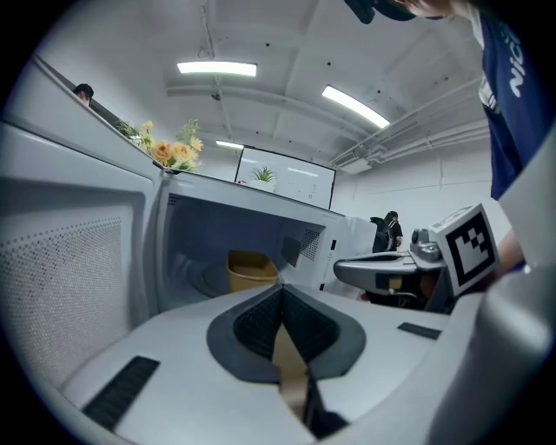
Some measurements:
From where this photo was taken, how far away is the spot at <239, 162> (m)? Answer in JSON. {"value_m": 1.41}
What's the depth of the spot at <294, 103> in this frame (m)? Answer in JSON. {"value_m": 2.37}
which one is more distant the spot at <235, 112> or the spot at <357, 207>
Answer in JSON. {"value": "spot at <357, 207>"}
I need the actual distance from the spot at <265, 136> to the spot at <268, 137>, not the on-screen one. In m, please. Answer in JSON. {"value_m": 0.09}
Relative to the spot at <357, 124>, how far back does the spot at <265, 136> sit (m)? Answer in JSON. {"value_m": 1.44}
